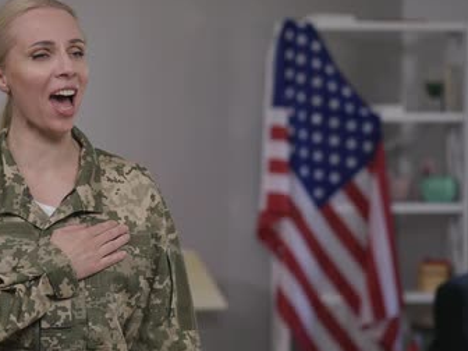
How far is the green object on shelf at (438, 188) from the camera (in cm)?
453.1
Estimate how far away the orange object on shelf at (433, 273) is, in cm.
457.0
